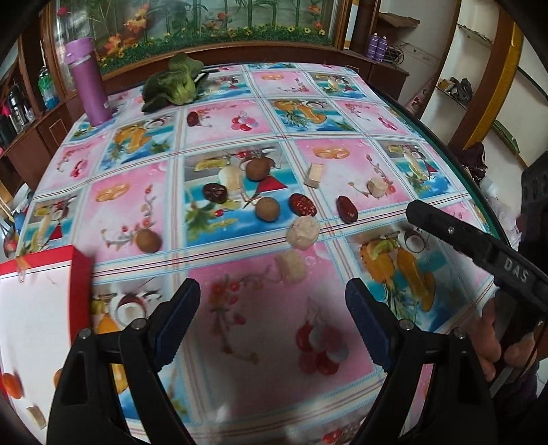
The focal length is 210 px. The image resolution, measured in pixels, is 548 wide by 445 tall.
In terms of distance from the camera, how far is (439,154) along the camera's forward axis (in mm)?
316

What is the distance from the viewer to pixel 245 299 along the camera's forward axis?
0.155 metres

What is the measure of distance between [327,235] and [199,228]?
0.119 m

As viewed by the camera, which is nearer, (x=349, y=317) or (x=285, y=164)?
(x=349, y=317)

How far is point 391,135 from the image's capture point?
315mm

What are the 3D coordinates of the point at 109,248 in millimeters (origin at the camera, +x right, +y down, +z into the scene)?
(-164, 23, 166)

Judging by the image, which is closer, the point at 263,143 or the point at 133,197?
the point at 133,197

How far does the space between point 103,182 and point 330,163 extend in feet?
0.991

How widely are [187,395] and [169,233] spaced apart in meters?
0.142

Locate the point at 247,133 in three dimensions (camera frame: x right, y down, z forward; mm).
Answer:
(-34, -128, 270)

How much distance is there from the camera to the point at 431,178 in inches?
10.35

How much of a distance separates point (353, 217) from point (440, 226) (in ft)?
0.306

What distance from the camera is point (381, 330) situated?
6.8 cm

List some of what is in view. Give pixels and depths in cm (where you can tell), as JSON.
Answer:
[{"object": "bok choy", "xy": [171, 87], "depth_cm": 27.9}, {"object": "red tray", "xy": [78, 274]}, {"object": "orange", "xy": [9, 384]}, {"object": "purple bottle", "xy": [87, 82]}]

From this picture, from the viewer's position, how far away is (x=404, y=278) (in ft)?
0.555

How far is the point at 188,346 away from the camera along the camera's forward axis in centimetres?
12.9

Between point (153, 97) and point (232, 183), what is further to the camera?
point (153, 97)

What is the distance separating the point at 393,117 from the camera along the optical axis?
36.9cm
